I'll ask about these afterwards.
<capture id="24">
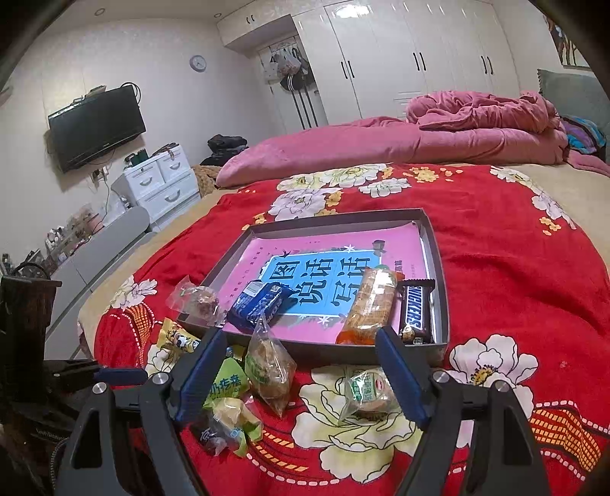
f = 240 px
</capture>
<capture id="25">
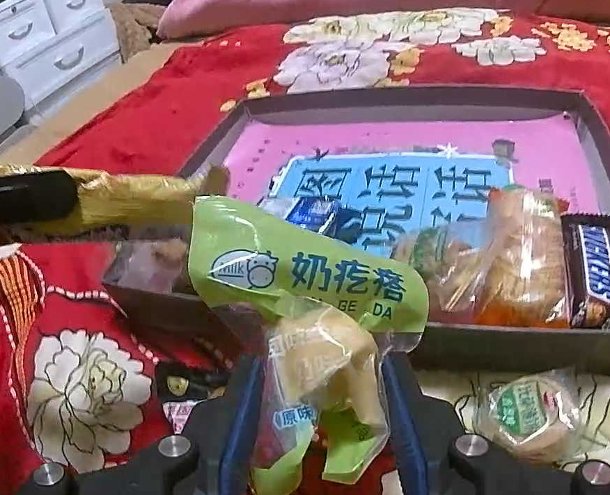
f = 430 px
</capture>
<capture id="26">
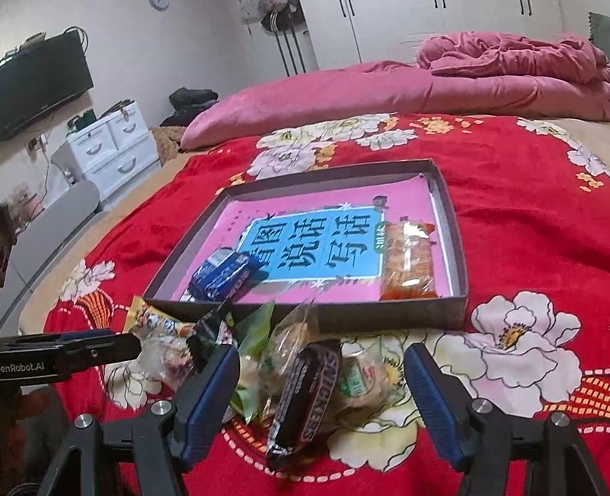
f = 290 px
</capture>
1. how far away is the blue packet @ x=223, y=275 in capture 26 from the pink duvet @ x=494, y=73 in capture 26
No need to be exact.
0.80 meters
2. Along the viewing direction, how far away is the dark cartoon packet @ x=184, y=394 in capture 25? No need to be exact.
0.18 meters
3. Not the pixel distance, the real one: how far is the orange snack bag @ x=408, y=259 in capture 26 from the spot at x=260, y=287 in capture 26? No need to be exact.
0.14 meters
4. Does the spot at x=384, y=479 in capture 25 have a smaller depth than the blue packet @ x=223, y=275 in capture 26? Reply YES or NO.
YES
